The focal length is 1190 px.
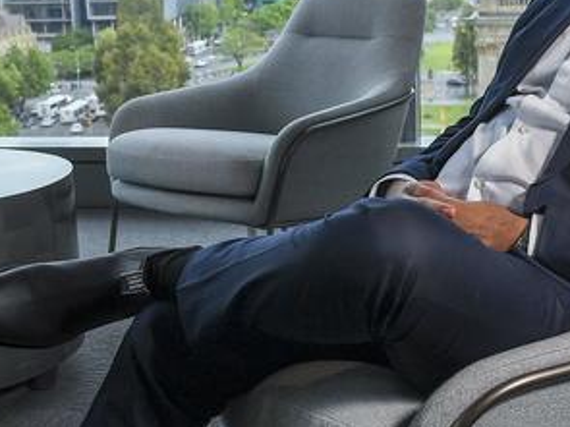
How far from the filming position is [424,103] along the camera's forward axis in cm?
446

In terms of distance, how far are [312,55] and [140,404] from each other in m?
2.22

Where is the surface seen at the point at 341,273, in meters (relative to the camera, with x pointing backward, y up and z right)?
(-1.46, -0.07, 0.07)

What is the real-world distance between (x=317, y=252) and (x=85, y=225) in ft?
9.43

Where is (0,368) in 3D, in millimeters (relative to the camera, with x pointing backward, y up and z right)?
(-2564, -321, -590)

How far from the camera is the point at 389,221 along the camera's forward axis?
1.45 m

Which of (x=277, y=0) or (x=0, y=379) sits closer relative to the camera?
(x=0, y=379)

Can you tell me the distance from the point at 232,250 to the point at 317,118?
58.5 inches

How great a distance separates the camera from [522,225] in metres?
1.60

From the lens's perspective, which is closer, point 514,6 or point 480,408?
point 480,408

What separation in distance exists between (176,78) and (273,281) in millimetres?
3249

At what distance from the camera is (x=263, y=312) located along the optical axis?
1.51 metres

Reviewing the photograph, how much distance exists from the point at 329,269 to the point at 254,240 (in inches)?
6.4

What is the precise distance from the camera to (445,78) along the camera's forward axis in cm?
445

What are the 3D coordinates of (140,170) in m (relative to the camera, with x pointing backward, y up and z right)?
(-3.31, 0.12, -0.39)

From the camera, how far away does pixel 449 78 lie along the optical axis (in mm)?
4452

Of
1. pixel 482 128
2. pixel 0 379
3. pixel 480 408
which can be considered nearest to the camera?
pixel 480 408

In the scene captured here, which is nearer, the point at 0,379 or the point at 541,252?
the point at 541,252

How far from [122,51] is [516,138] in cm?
305

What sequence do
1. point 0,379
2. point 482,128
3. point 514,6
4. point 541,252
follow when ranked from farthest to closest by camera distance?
point 514,6, point 0,379, point 482,128, point 541,252

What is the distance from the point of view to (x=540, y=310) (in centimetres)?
149

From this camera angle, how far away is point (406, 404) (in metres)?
1.49

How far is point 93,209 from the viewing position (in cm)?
450
